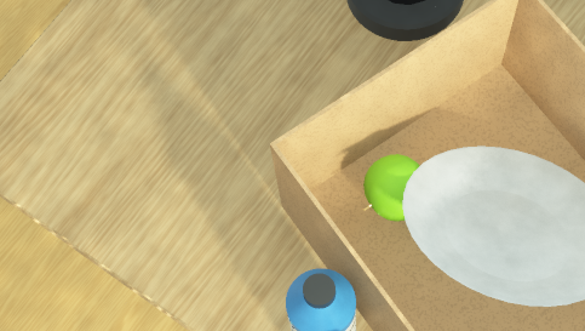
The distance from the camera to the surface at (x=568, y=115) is 44.1 inches.
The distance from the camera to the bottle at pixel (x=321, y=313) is 38.4 inches.
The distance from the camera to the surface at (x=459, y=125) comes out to 46.2 inches.
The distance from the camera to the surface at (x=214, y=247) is 44.8 inches.
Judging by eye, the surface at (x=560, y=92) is 43.6 inches from the camera.
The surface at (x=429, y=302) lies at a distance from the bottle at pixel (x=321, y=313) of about 6.7 inches.
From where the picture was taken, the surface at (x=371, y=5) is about 47.2 inches away.
